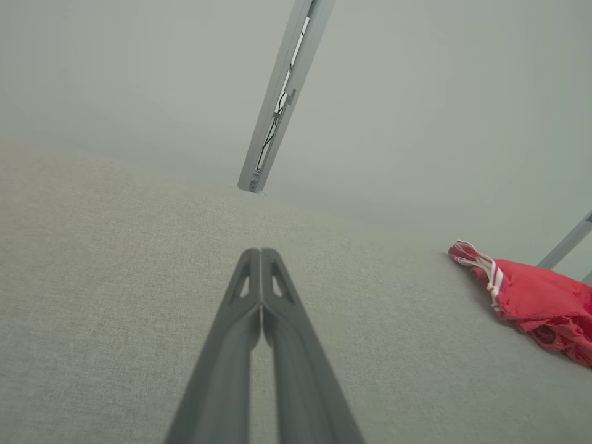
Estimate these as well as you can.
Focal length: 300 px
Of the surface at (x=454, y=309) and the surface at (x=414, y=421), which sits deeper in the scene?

the surface at (x=454, y=309)

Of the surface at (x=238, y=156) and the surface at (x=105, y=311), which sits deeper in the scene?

the surface at (x=238, y=156)

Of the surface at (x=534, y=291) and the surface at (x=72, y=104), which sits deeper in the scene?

the surface at (x=72, y=104)

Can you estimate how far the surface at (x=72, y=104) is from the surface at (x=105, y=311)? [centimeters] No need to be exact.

about 62 centimeters

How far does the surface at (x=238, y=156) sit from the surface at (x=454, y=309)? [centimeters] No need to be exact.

about 55 centimeters

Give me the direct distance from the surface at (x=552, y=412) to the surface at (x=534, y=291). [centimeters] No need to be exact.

about 17 centimeters

